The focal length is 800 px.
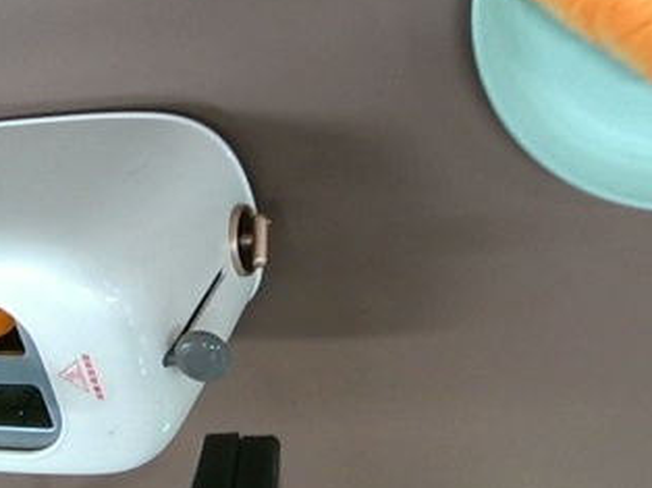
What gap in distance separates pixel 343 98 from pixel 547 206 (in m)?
0.123

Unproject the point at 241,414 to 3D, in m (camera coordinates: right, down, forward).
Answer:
(-0.058, 0.116, 0.556)

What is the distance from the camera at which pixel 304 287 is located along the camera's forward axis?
492 mm

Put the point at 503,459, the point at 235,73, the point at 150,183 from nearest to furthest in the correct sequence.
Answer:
the point at 150,183, the point at 235,73, the point at 503,459

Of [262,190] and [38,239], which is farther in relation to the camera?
[262,190]

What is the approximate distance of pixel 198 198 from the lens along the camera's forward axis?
399mm

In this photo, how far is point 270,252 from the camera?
1.585 ft

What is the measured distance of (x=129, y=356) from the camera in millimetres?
333

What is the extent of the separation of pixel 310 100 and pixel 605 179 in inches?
6.15

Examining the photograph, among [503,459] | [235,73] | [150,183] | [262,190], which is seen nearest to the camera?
[150,183]

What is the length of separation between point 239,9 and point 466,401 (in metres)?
0.276

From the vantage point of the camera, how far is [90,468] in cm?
37.3

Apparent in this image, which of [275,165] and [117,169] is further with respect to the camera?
[275,165]

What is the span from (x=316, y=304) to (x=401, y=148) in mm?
119

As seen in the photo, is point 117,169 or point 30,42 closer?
point 117,169

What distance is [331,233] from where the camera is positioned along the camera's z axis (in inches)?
18.44

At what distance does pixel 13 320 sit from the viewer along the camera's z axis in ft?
1.178

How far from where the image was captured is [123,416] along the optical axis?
13.63 inches

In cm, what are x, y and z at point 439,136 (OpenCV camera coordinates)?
(5.9, -5.8, 42.4)

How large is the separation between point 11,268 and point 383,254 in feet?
0.710

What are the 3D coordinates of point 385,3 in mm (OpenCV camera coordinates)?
(29, -120, 393)

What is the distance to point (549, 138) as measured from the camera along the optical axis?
39.7cm

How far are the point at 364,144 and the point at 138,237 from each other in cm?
14.3
